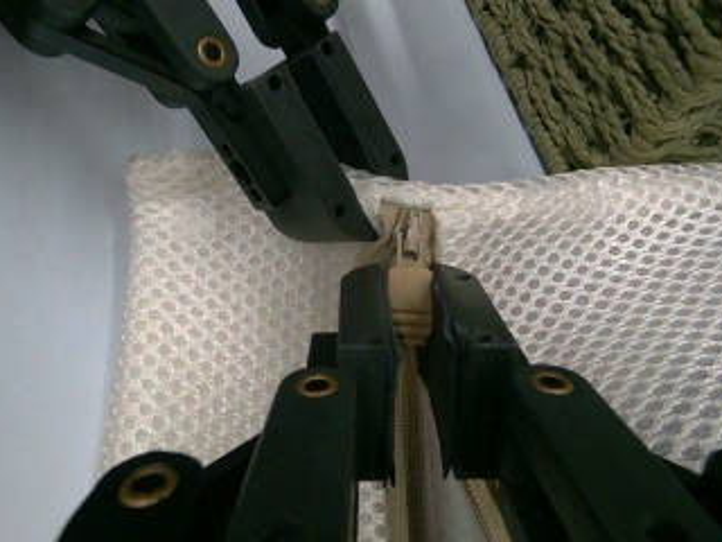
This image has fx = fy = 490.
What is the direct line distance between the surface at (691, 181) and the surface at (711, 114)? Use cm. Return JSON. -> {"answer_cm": 2.6}
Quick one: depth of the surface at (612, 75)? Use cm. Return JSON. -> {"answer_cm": 12.7}
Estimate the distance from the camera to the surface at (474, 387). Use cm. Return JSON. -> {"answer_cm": 6.7}
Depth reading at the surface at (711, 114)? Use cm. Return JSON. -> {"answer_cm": 11.9}
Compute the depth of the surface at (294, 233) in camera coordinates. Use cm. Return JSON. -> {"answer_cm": 10.6}
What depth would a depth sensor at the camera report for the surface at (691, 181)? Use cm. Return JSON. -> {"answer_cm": 10.7}
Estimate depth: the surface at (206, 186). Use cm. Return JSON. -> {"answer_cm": 13.2}
